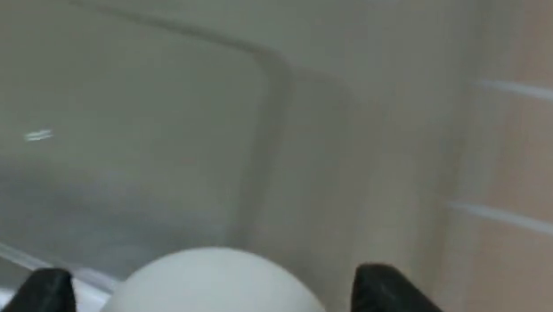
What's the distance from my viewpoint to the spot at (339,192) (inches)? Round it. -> 11
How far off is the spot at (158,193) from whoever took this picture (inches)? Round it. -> 11
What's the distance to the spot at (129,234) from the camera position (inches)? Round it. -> 11
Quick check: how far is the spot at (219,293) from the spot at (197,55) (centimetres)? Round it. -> 18
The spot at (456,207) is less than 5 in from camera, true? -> no
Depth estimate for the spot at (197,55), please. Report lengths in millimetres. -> 282
